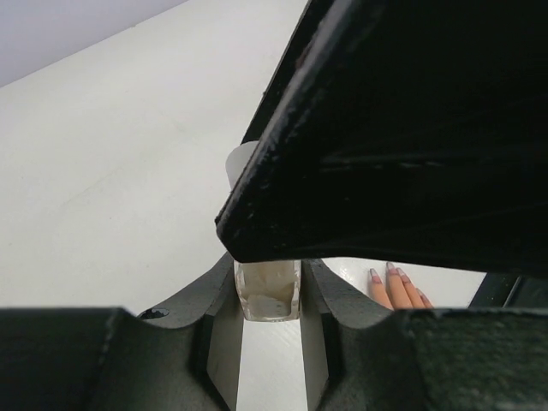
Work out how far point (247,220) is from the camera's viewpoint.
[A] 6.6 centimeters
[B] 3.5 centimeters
A
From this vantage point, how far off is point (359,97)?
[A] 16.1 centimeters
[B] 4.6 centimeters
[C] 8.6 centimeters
B
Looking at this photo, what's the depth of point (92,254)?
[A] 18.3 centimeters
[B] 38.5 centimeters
B
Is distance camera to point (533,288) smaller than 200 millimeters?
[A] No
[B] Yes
A
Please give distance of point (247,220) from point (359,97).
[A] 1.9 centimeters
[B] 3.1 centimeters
B
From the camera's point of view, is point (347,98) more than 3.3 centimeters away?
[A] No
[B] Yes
B
